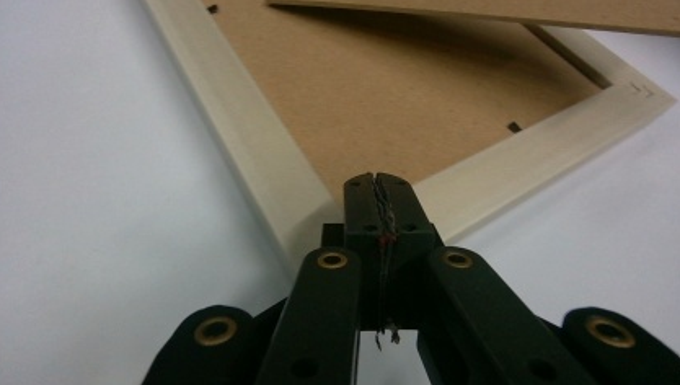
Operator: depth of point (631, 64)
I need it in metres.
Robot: about 0.221 m
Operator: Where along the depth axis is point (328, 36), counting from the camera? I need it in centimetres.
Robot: about 19.3 cm
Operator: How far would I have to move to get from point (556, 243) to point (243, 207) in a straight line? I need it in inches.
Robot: about 5.0 in
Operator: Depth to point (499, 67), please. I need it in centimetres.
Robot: about 19.7 cm
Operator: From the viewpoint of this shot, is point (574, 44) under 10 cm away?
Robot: no
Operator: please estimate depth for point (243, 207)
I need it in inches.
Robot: about 5.2 in
